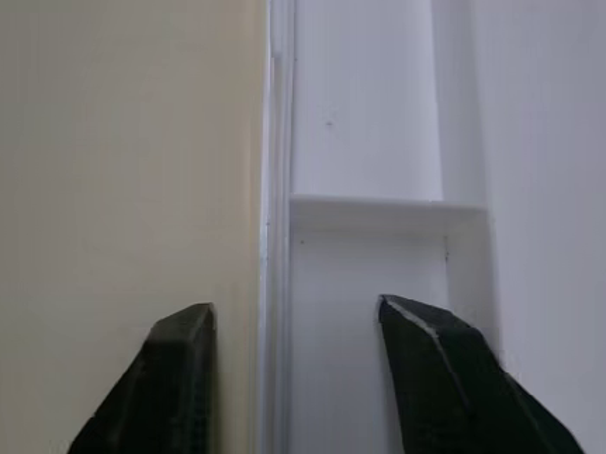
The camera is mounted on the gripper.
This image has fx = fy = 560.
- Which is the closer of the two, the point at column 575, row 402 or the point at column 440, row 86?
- the point at column 575, row 402
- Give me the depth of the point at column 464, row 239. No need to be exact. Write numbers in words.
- one hundred eleven millimetres
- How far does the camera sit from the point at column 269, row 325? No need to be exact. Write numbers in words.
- ninety-eight millimetres
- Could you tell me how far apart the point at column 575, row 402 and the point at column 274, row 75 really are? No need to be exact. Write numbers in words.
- eighty-two millimetres
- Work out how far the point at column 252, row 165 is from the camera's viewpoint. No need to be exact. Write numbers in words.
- one hundred nine millimetres
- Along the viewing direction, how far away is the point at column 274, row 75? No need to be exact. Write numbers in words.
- one hundred fifteen millimetres
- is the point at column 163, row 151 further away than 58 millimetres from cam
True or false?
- true
